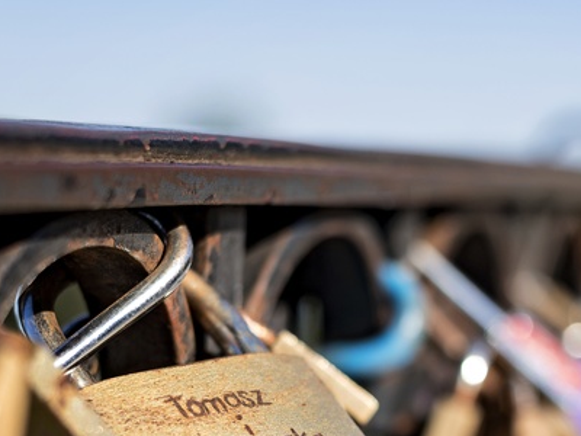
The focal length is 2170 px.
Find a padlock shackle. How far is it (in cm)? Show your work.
Position in the image: (131, 303)
Edge pixels: (58, 369), (192, 244)
Apparent size = sqrt((192 - 58)**2 + (369 - 244)**2) = 183 px
Actual size ~ 3.1 cm
Depth = focal length * actual size / apparent size = 2170 * 3.1 / 183 = 36.8 cm
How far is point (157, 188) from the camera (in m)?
0.377
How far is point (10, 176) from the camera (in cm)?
33.3
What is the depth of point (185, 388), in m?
0.373
